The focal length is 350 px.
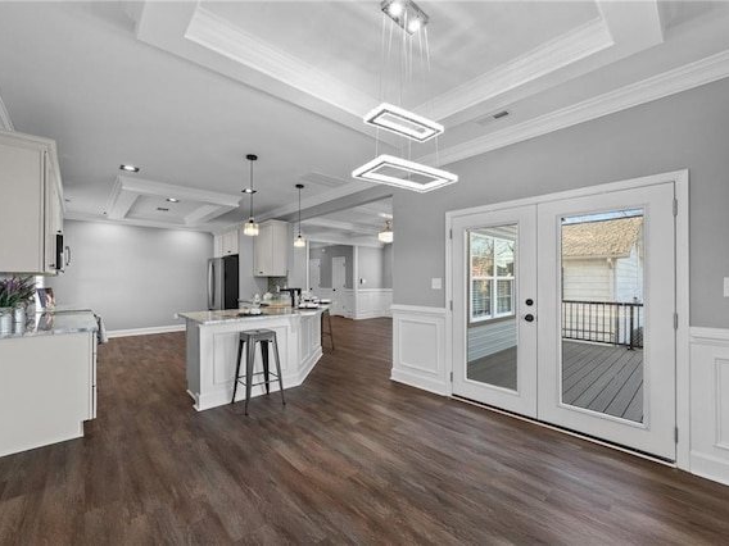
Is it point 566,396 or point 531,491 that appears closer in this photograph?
point 531,491

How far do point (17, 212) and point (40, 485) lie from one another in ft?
6.30

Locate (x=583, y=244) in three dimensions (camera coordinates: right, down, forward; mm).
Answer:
(1787, -236, 2845)

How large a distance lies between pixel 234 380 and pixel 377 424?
157cm

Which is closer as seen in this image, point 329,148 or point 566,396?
point 566,396

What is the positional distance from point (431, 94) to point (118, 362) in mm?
5573

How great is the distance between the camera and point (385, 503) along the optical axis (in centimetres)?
200

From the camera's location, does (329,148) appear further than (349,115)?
Yes

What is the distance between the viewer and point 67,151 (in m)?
3.73

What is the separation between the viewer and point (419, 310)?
13.1 ft

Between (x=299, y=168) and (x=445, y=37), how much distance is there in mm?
2562

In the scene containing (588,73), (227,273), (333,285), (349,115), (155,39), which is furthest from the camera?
(333,285)

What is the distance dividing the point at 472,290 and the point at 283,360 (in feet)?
7.42

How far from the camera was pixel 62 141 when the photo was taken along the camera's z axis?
3.46 m

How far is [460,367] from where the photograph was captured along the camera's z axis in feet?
11.9

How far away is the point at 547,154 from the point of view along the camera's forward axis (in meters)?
3.02

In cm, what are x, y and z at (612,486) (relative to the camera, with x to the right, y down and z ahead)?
(153, 132, 215)

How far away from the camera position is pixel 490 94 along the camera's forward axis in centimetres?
262

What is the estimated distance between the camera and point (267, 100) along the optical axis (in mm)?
2735

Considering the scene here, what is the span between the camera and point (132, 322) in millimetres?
7421

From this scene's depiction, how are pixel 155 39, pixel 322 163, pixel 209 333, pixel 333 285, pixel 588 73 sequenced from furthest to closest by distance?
pixel 333 285 → pixel 322 163 → pixel 209 333 → pixel 588 73 → pixel 155 39

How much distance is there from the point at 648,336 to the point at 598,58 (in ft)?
6.31

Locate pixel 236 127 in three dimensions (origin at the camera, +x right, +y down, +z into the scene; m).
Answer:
(-1.18, -1.35, 3.21)
